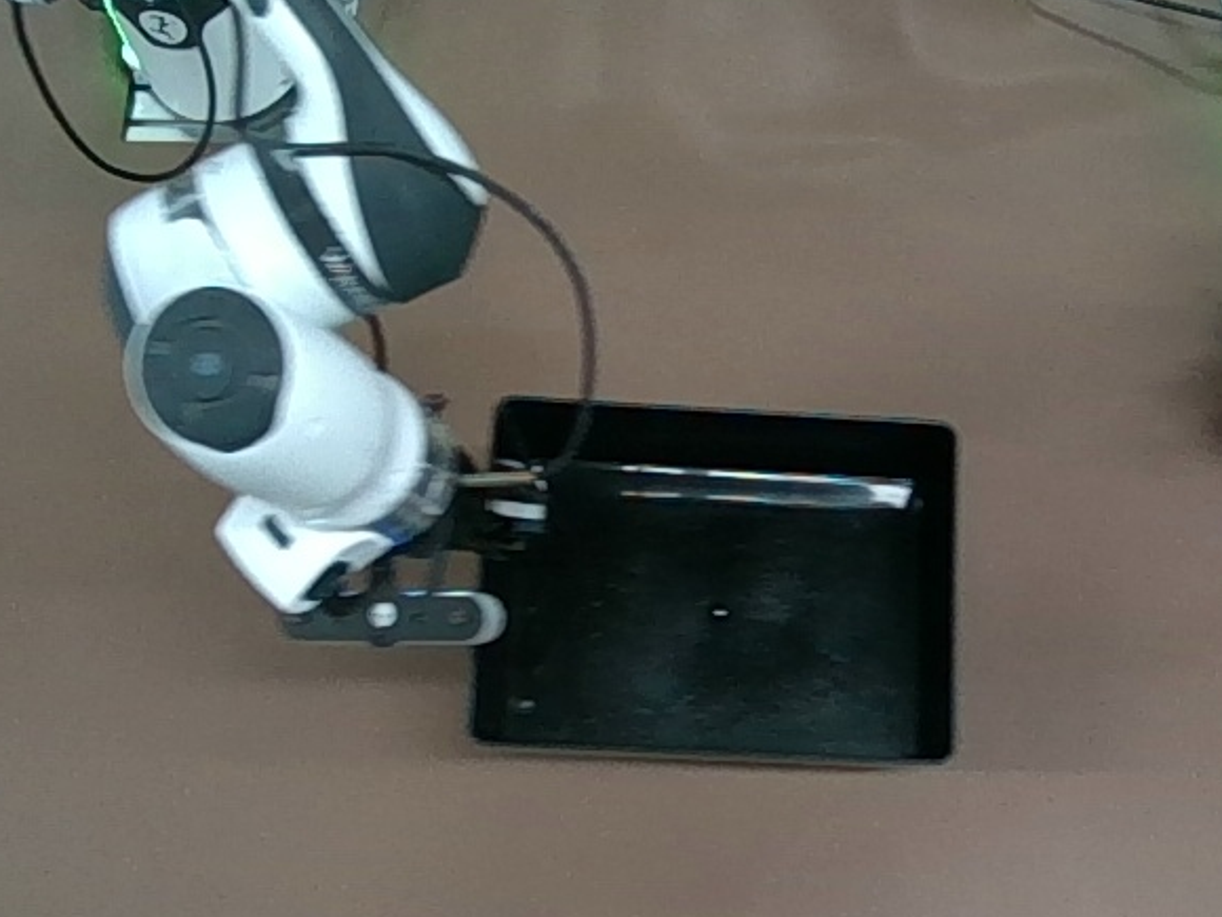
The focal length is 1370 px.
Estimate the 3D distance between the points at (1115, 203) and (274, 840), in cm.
89.6
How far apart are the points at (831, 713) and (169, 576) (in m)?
0.56
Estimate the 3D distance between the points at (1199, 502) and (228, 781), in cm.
81.4
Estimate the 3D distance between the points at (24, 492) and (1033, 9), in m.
1.00
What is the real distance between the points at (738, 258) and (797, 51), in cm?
22.3
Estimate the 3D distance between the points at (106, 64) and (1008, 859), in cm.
108.0
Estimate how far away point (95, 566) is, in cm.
112.5
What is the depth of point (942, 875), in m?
1.05
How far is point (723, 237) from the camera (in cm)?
122.3
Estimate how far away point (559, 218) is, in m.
1.23
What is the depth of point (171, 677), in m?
1.09
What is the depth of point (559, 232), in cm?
122.8
